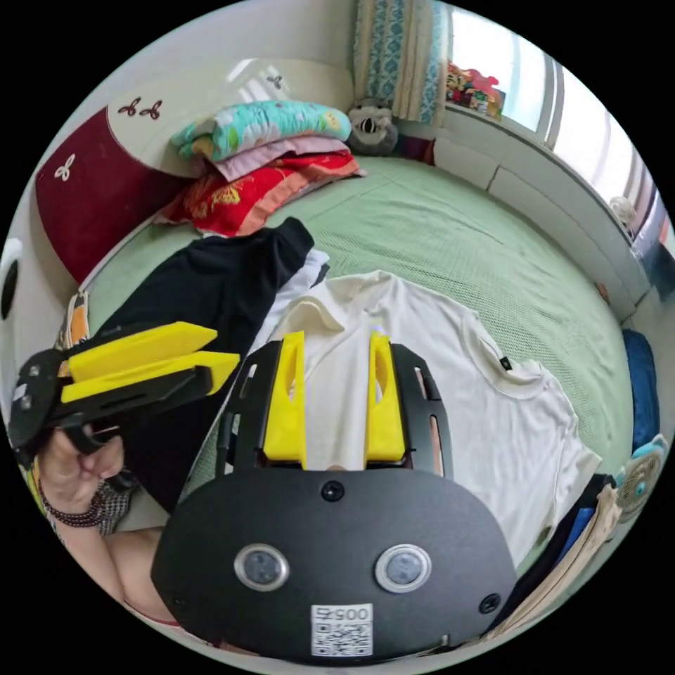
distance from camera to the spot at (336, 385) = 0.257 m
distance camera to the spot at (308, 415) = 0.236 m
camera-to-spot at (403, 197) distance = 0.567 m
the spot at (471, 371) distance from viewpoint = 0.269 m
front-most of the spot at (309, 369), the spot at (491, 299) = The spot at (309, 369)
the spot at (441, 181) observed depth = 0.752 m
the spot at (491, 299)–the spot at (441, 181) distance = 0.877 m
